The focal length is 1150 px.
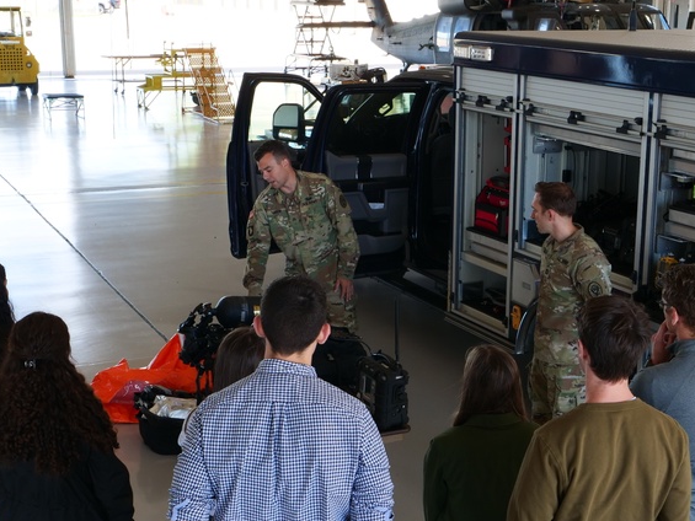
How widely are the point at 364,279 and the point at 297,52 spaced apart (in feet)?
65.7

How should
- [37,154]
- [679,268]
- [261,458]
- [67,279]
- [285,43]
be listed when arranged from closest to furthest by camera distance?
[261,458]
[679,268]
[67,279]
[37,154]
[285,43]

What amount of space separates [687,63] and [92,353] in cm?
461

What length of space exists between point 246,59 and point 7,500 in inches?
1180

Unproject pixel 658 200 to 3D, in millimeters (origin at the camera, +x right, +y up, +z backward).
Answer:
(1515, 291, -5538)

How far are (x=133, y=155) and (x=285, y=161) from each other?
35.9ft

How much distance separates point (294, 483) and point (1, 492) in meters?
1.16

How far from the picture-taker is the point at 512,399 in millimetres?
3249

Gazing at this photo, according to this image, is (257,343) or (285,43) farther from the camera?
(285,43)

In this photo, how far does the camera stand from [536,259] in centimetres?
652

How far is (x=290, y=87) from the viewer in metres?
25.2

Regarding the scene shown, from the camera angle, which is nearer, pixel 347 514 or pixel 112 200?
pixel 347 514

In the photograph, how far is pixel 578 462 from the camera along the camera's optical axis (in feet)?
9.03

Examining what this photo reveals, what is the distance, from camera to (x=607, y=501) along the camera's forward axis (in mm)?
2800

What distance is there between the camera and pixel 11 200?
1349cm

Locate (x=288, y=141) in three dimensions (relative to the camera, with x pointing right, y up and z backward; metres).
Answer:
(-0.48, 0.97, -9.54)

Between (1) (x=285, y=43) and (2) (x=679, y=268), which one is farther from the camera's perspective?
(1) (x=285, y=43)

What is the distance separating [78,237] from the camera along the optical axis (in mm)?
11693

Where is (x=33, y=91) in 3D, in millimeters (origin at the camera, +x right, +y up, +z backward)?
(-6571, 3531, -24760)

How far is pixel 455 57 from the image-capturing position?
287 inches

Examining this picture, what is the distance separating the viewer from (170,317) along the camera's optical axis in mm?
8921

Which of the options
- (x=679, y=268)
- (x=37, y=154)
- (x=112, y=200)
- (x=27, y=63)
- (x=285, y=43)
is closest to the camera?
(x=679, y=268)

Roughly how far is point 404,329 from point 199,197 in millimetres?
5907
